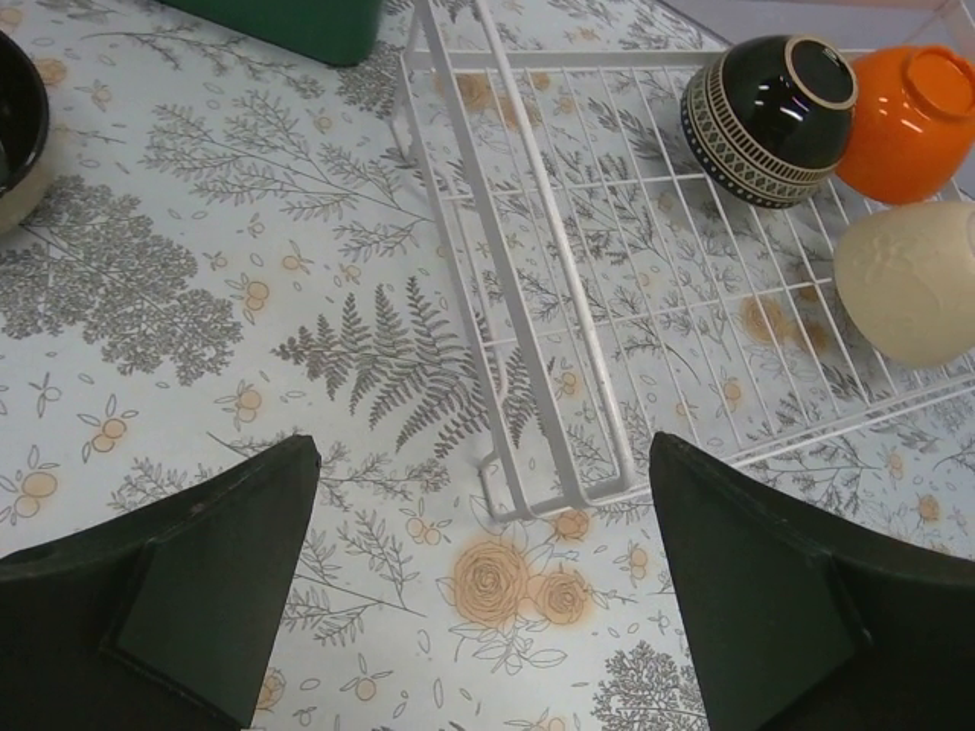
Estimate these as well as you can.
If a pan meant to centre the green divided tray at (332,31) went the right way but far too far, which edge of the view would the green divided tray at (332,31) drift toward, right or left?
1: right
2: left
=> 1
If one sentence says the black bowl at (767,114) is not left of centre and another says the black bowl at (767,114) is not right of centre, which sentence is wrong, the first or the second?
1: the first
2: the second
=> 2
